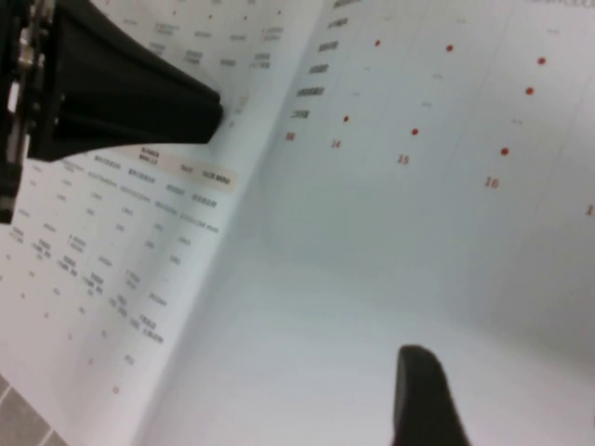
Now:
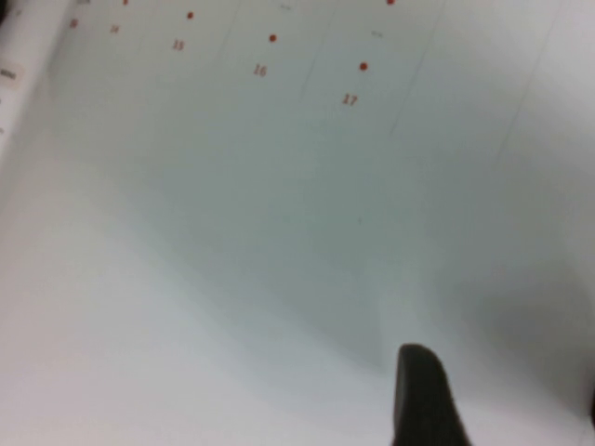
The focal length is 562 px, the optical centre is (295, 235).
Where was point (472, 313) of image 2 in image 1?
out of view
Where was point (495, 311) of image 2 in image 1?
out of view
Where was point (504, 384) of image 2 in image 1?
out of view
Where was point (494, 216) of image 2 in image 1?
out of view
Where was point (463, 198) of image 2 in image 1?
out of view
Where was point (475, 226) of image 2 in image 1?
out of view
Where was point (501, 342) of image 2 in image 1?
out of view
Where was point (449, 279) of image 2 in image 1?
out of view
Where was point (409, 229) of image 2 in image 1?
out of view
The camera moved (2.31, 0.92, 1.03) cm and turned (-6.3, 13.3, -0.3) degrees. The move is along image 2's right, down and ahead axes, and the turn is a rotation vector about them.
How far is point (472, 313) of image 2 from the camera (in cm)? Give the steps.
Match in image 1: out of view, so can't triangulate
Depth by eye ≈ 12.9 cm
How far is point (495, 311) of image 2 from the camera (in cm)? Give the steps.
Match in image 1: out of view, so can't triangulate
Depth by eye ≈ 12.8 cm
